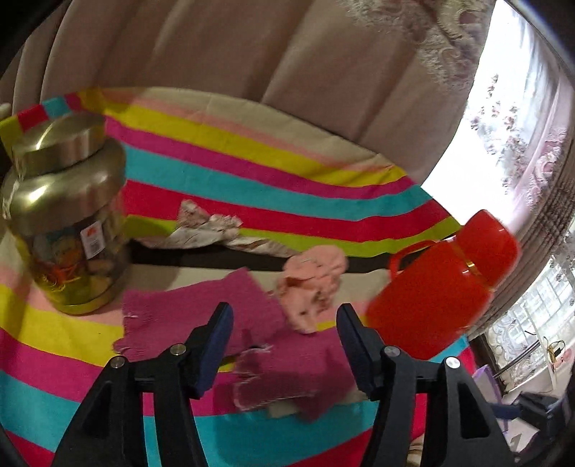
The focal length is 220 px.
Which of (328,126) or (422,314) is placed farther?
(328,126)

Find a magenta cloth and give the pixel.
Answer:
(201, 316)

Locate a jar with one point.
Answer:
[65, 216]

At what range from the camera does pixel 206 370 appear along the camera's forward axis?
0.233 feet

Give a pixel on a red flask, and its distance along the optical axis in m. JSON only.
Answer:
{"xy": [442, 287], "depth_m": 0.186}

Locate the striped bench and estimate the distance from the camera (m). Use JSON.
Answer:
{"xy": [252, 172], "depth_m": 0.415}

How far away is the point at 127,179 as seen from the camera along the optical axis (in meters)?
0.275

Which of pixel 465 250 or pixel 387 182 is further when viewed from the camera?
pixel 387 182

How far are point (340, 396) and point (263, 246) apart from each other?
211 mm

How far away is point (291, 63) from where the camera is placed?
335 mm

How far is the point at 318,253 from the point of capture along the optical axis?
0.257 meters

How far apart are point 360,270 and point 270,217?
18.5 cm

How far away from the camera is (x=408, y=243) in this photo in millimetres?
452

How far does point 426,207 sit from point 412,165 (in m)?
0.149

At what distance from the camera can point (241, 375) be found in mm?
168

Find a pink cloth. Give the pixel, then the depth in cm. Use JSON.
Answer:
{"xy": [313, 284], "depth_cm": 22.9}

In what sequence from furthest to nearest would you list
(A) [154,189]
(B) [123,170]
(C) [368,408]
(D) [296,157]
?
(D) [296,157], (A) [154,189], (C) [368,408], (B) [123,170]

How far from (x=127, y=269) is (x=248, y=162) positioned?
0.303m

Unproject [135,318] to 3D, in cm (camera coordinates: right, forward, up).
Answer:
(-12.8, 15.2, -6.3)

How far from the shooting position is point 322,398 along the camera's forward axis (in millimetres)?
169

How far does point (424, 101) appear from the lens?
39.2 centimetres

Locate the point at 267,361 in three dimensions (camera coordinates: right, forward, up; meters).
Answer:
(-0.015, 0.176, -0.102)
